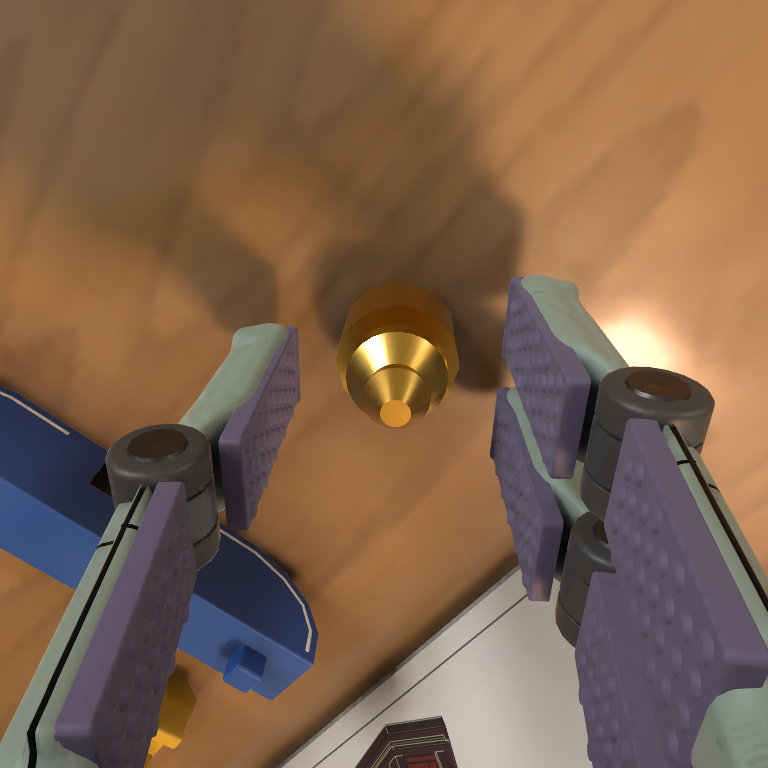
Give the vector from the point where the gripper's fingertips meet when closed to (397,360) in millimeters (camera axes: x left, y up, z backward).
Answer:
(0, 9, -2)

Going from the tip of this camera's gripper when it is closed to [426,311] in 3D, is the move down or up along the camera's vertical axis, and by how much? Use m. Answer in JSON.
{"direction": "up", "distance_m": 0.020}

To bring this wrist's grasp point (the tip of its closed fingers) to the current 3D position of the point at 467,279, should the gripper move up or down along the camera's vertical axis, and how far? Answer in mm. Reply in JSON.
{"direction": "up", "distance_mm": 29}

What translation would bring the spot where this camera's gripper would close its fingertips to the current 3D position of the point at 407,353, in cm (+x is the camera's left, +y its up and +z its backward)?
(-0.2, 1.0, -0.3)

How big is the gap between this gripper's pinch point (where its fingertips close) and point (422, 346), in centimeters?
1.4

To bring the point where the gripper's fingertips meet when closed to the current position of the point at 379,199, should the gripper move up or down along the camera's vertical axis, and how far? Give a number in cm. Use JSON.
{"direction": "up", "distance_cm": 4.6}

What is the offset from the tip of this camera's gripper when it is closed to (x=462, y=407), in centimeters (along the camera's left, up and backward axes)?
(-1.8, -0.2, -3.9)

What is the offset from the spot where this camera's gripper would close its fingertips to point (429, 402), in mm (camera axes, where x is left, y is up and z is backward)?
(-6, 0, -1)

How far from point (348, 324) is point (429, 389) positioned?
0.025 metres

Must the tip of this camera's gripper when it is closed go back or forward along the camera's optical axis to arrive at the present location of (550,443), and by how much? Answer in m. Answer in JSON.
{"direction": "back", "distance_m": 0.029}

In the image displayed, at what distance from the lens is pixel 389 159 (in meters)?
0.142

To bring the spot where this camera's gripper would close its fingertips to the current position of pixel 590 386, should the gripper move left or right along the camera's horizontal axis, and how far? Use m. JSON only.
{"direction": "right", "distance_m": 0.029}

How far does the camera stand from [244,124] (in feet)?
0.459

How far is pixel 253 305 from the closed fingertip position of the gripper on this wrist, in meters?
0.051

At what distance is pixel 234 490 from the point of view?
0.104m

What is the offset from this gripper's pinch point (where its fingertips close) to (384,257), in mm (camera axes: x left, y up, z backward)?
(3, 34, -22)

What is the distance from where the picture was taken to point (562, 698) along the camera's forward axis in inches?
6.61

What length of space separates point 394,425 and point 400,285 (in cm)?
4.0

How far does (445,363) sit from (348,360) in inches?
0.82

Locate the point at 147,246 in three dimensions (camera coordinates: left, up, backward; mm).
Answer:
(56, 32, -153)
